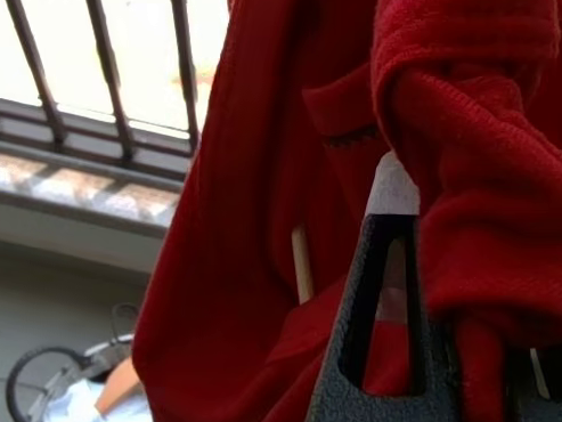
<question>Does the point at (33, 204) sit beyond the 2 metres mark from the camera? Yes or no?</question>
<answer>No</answer>
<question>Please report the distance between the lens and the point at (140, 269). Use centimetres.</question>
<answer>135.7 centimetres</answer>
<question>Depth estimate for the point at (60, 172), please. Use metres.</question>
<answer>1.300 metres</answer>
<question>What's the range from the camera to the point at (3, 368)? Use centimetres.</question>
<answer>138.0 centimetres</answer>
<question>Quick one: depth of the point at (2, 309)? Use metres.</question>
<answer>1.435 metres</answer>
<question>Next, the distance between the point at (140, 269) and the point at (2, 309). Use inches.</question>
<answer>11.0 inches</answer>
